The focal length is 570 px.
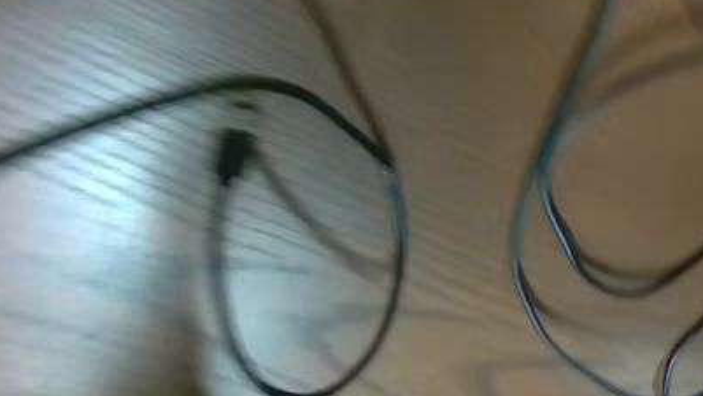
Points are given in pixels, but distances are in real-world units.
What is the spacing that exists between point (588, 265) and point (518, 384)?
0.311ft

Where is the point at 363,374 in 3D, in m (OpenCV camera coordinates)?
(0.008, 0.101, 0.321)

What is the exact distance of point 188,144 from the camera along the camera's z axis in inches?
9.55

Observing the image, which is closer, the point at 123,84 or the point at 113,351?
the point at 123,84

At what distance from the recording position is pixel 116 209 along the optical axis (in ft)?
0.829

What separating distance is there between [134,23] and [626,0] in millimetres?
197

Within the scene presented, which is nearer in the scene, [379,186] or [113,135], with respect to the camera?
[113,135]

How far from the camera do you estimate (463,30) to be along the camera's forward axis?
0.768 ft

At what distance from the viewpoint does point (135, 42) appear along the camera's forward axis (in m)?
0.222

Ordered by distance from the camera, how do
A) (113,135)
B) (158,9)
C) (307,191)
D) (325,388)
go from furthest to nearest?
(325,388), (307,191), (113,135), (158,9)

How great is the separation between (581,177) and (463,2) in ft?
0.356

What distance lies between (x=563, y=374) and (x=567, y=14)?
226mm

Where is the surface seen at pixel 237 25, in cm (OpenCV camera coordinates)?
(-4.1, -6.4, 22.3)

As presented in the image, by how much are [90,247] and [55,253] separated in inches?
0.57

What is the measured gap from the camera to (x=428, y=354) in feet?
1.054

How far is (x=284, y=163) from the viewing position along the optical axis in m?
0.252

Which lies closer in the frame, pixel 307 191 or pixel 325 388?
pixel 307 191

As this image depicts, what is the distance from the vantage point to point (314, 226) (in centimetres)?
27.0

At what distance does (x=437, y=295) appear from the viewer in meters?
0.301

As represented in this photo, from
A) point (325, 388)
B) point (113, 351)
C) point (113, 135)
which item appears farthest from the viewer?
point (325, 388)

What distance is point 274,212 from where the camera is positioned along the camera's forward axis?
0.864 feet

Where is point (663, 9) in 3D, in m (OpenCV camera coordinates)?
(0.136, -0.083, 0.240)
